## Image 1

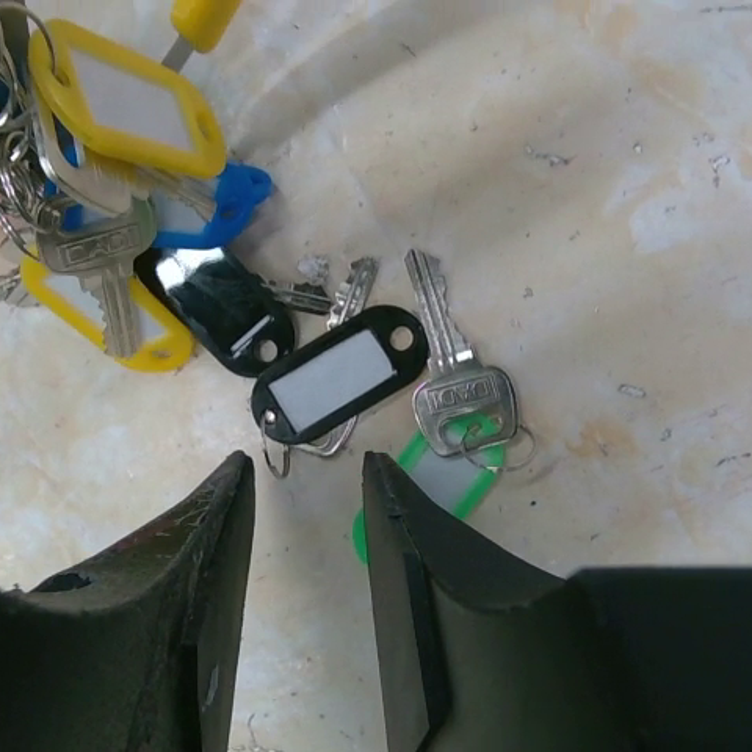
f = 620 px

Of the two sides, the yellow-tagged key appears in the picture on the left.
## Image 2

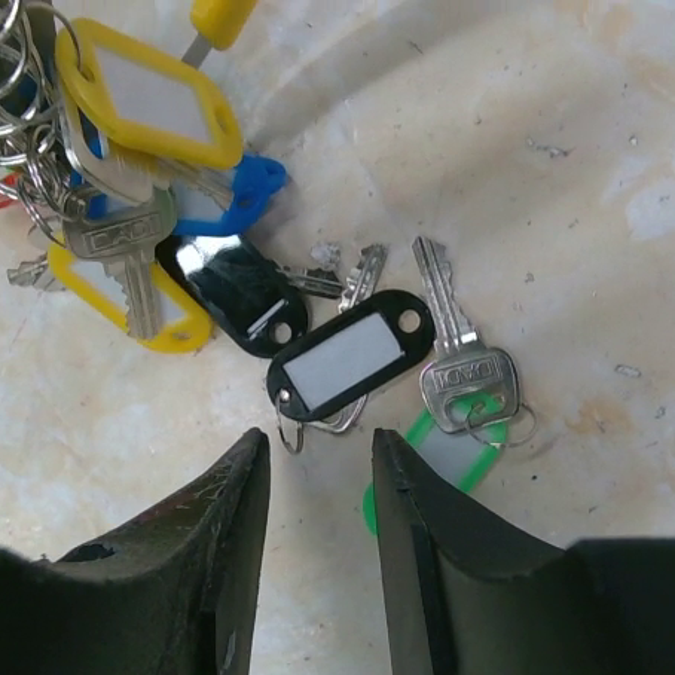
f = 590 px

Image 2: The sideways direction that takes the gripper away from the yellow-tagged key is right.
